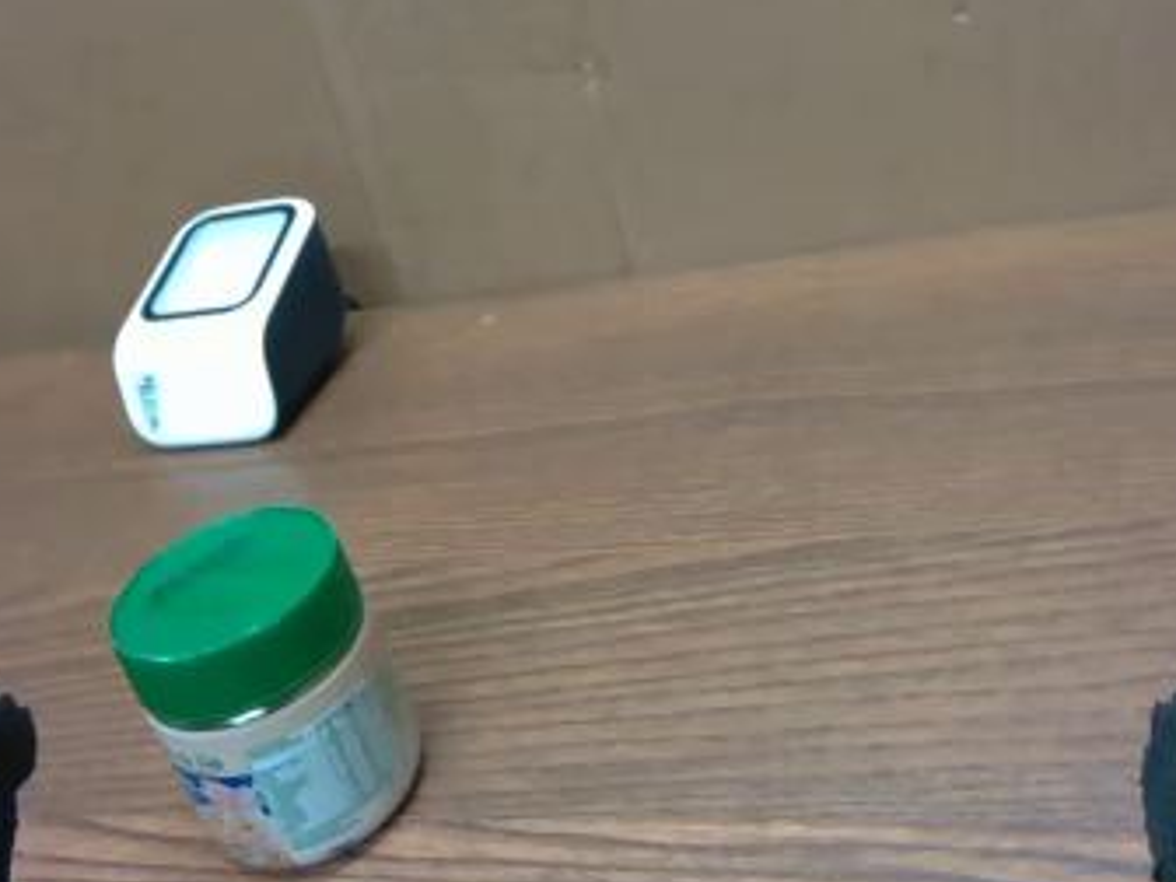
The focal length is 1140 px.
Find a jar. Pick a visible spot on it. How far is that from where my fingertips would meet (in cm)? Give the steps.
Where the fingertips would meet: at (603, 741), depth: about 9.5 cm
Jar: at (246, 642), depth: about 29.1 cm
Ahead = object depth - fingertip depth = 29.1 - 9.5 = 19.6 cm
Right of the fingertips: about -9.2 cm
Down from the fingertips: about 4.7 cm
Straight-line distance = sqrt(ahead^2 + right^2 + down^2) = sqrt(19.6^2 + (-9.2)^2 + 4.7^2) = 22.2 cm
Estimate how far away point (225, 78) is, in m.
0.661
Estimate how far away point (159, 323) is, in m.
0.581
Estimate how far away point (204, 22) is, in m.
0.648
